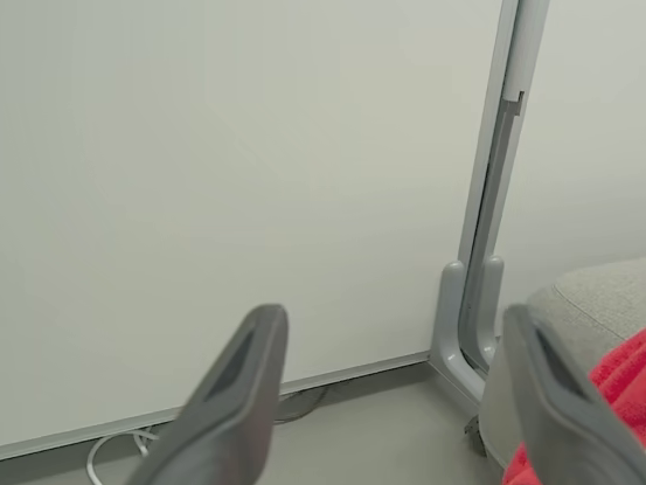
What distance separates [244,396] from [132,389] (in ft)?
2.38

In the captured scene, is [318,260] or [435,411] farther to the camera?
[435,411]

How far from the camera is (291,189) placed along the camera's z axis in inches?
28.67

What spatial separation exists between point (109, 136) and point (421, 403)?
60.9cm

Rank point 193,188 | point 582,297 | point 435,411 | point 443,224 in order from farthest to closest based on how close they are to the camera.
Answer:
point 435,411, point 443,224, point 193,188, point 582,297

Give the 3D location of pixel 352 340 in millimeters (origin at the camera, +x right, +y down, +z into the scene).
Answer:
(46, 148, 857)

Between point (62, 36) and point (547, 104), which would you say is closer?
point (62, 36)

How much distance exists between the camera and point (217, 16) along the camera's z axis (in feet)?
2.05

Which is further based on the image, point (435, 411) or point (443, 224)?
point (435, 411)

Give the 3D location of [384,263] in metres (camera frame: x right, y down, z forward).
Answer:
(0.091, 0.030, 0.824)

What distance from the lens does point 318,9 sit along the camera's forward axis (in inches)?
25.90

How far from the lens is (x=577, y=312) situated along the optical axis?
0.56 m

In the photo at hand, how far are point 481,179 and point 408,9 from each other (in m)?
0.27

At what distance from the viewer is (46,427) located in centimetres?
72.5

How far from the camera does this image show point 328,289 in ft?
2.64

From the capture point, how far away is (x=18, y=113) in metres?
0.59

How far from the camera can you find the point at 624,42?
32.28 inches

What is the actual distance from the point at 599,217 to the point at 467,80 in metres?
0.40

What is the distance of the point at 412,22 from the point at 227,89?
0.24 metres

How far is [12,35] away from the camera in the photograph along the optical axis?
0.57m

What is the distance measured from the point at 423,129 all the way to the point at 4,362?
570mm

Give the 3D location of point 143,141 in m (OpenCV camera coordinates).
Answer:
(-0.186, -0.105, 0.645)

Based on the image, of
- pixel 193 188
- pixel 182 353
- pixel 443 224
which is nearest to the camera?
pixel 193 188
